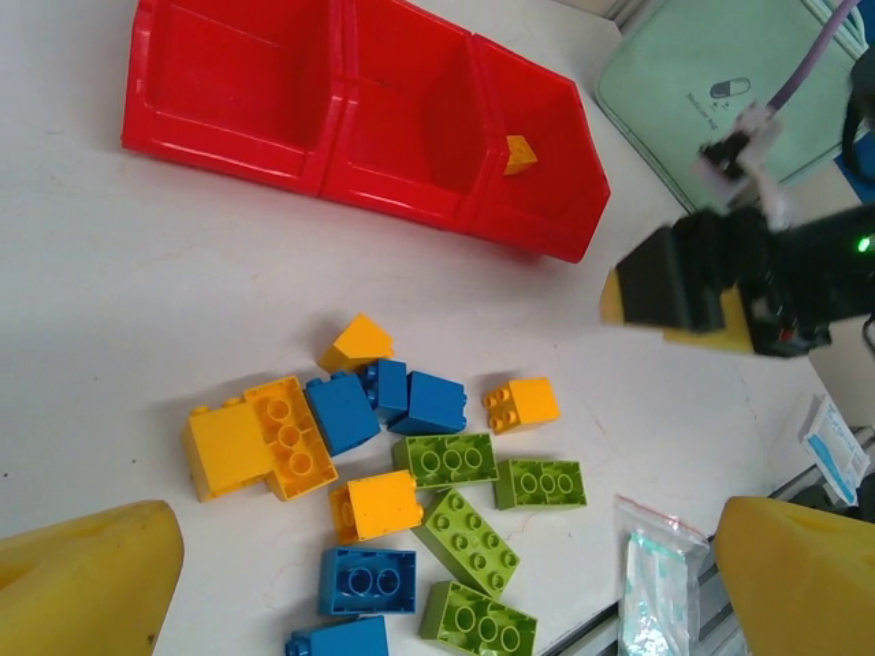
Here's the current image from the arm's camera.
1. With the gripper opened to 10 mm, will the lime green lego at 442,461 fit between the fingers?
A. Yes
B. No
B
2. Say how far the blue brick at 362,581 is from the green brick at 454,529.
A. 7 mm
B. 15 mm
C. 64 mm
D. 31 mm
C
3. How wide do my fingers need to spread to hold the green brick at 454,529?
A. 35 mm
B. 19 mm
C. 66 mm
A
4. Looking at this photo, what's the depth of the blue brick at 362,581?
A. 283 mm
B. 954 mm
C. 520 mm
A
5. If I'm looking through this camera, how far away is the green brick at 454,529?
A. 321 mm
B. 2352 mm
C. 1211 mm
D. 623 mm
A
6. What is the true length of the green brick at 454,529, not its size in pixels?
A. 35 mm
B. 19 mm
C. 10 mm
D. 65 mm
D
